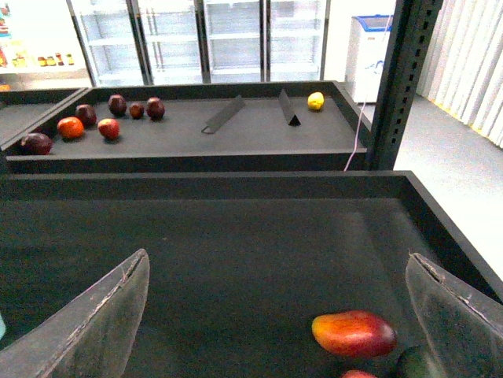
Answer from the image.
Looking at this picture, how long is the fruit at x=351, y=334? 0.121 m
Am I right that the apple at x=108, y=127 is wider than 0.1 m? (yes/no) no
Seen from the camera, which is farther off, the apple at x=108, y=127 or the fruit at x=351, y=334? the apple
